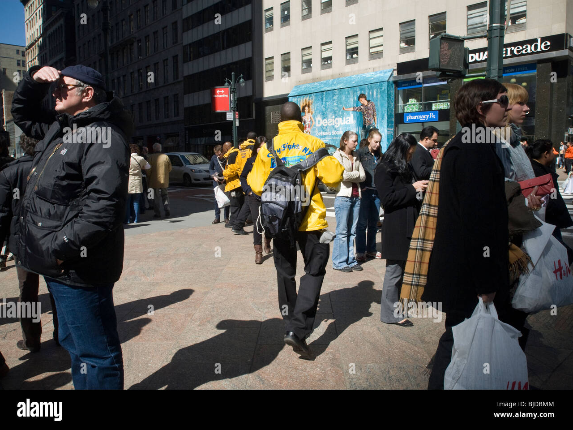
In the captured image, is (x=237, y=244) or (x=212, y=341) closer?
(x=212, y=341)

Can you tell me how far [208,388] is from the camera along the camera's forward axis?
125 inches

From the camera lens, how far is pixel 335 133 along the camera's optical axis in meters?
22.8

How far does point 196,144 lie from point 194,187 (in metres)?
21.5

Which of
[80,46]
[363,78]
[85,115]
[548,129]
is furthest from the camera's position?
[80,46]

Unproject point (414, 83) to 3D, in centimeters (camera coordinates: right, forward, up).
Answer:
(661, 2459, 679)

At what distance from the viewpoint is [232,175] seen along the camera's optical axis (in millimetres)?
9100

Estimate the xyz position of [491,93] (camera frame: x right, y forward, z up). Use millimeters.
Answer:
(1074, 2494, 635)

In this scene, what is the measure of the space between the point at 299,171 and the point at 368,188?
3.75 m

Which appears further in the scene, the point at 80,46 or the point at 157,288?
the point at 80,46

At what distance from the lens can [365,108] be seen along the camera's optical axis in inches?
871

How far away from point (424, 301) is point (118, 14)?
5866 cm

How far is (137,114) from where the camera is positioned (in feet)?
170

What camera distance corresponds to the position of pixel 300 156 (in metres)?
3.67

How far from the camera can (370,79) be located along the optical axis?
24367 mm

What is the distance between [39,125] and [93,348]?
148 centimetres

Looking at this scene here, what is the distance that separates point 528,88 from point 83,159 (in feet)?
76.4

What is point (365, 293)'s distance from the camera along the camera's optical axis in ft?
17.6

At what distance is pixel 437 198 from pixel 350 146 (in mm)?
3955

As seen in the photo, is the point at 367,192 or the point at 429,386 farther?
the point at 367,192

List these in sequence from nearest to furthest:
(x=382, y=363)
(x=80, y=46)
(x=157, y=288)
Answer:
(x=382, y=363) → (x=157, y=288) → (x=80, y=46)

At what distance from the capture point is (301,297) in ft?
12.1

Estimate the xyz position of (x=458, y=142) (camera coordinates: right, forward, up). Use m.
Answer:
(0.88, 2.43, 0.37)
